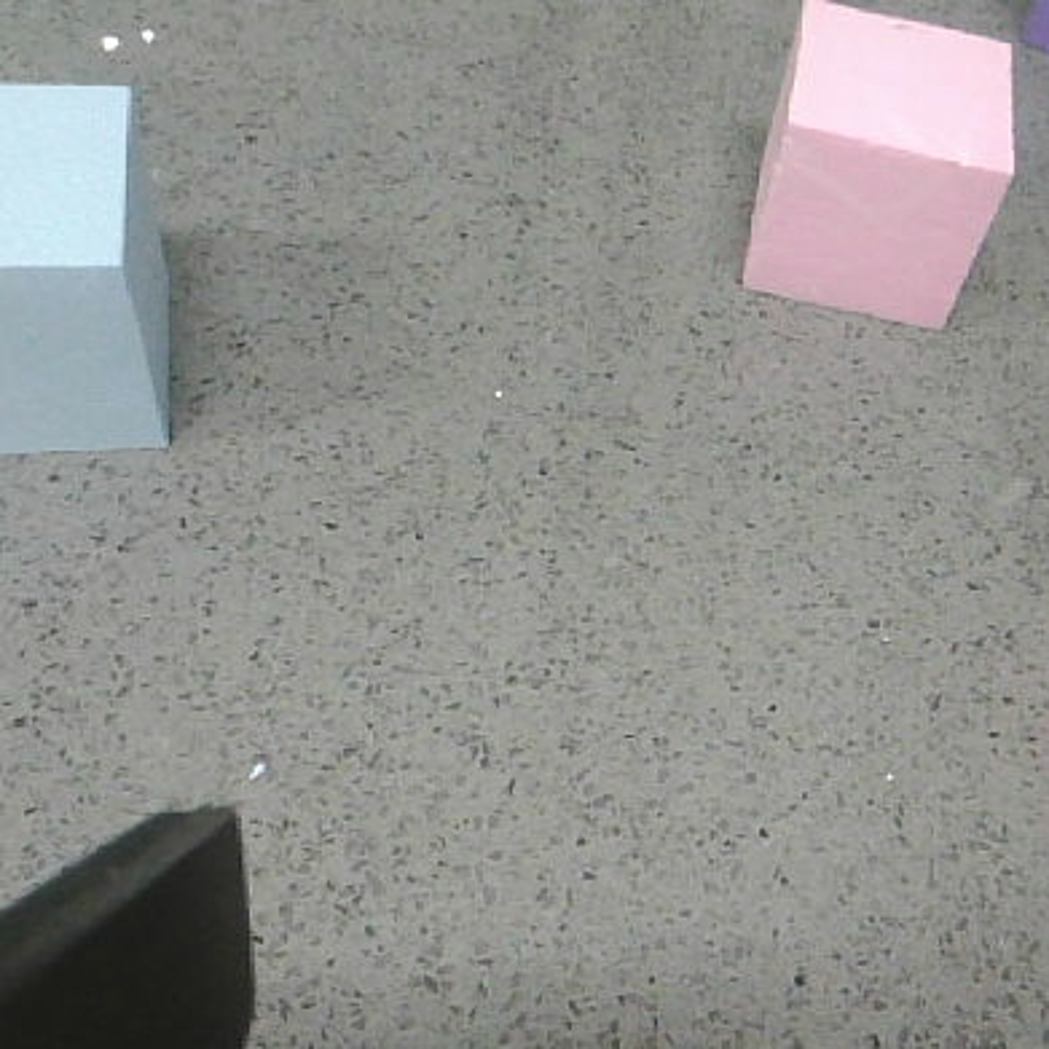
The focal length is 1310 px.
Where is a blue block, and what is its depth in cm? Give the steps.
Pixel: (6, 269)
Edge pixels: (9, 87), (9, 452)
Size in pixels = 452 - 87 = 365 px
Physical size ~ 8.2 cm
Distance from the camera = focal length * physical size / size in pixels = 1310 * 8.2 / 365 = 29.4 cm
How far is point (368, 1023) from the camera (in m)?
0.259
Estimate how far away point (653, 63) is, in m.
0.446
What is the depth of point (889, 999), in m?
0.280
